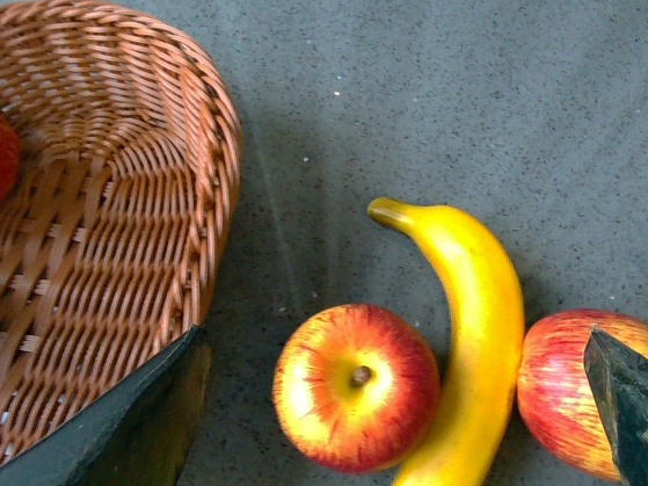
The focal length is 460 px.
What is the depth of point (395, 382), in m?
0.188
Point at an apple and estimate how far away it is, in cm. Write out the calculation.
Location: (356, 383)
Opposite edges: (318, 461), (393, 313)
Size in pixels = √((393 − 318)² + (461 − 313)²) = 166 px
True size ≈ 6.8 cm
Depth = focal length × true size ÷ size in pixels = 460 × 6.8 ÷ 166 = 18.8 cm
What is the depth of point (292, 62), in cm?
34.5
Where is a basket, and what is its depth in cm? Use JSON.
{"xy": [103, 244], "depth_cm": 26.0}
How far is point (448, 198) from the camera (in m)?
0.297
